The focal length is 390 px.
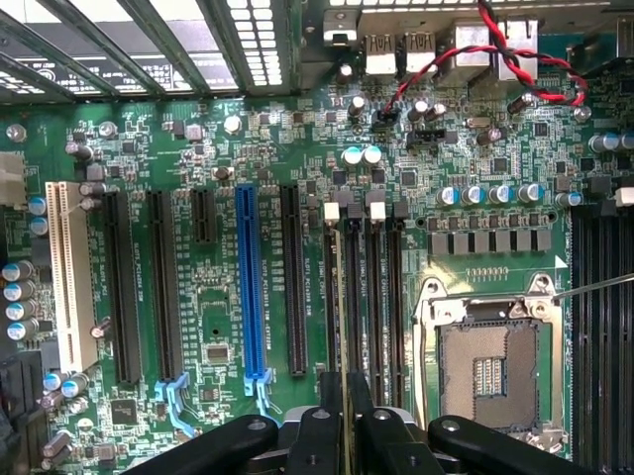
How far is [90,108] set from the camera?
0.182m

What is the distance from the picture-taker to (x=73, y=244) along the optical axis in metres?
0.174

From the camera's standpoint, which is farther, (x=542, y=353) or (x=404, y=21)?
(x=542, y=353)

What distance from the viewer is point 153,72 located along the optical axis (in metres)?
0.182

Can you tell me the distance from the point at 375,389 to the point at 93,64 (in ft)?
0.681

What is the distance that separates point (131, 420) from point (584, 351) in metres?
0.231

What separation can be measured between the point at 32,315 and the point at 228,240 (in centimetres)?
10.0

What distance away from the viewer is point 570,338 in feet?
0.646

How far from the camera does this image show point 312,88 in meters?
0.186

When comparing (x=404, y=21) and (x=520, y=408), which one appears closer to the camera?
(x=404, y=21)

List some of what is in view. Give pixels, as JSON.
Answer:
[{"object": "ram", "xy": [342, 328]}]

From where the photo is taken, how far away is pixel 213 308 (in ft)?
0.623

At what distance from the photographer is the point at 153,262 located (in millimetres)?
186

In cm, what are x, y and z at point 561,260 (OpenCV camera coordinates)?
(12.3, 0.9, 19.4)

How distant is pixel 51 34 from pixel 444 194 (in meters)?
0.200

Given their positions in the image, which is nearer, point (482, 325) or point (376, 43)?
point (376, 43)

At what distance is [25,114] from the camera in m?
0.180

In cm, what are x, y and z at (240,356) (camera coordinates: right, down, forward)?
(-3.7, 5.7, 19.2)
